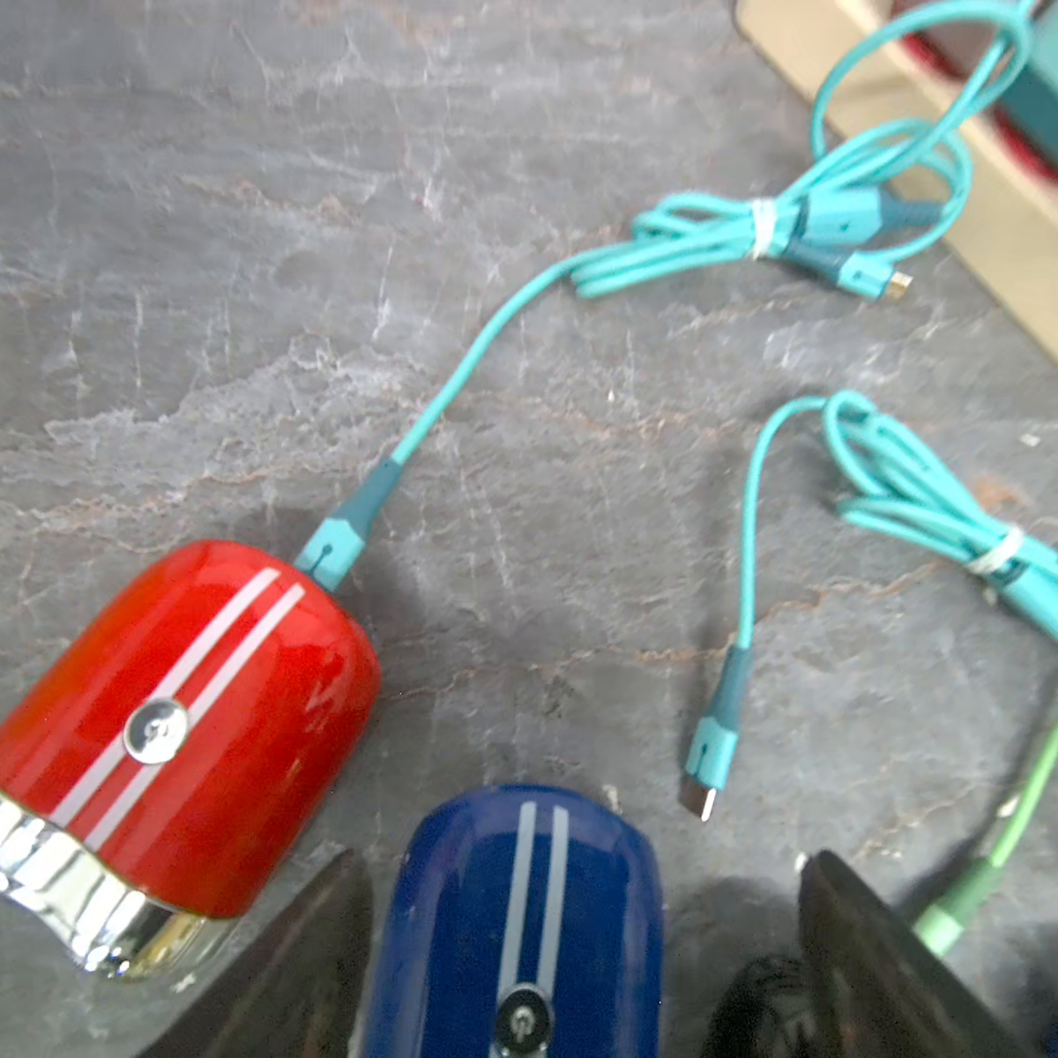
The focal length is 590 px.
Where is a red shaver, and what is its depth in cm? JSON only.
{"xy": [179, 723], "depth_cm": 10.8}
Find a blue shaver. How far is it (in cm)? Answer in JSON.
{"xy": [527, 917], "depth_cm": 10.8}
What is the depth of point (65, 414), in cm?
15.0
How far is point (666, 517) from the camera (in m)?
0.17
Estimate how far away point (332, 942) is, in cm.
7.9
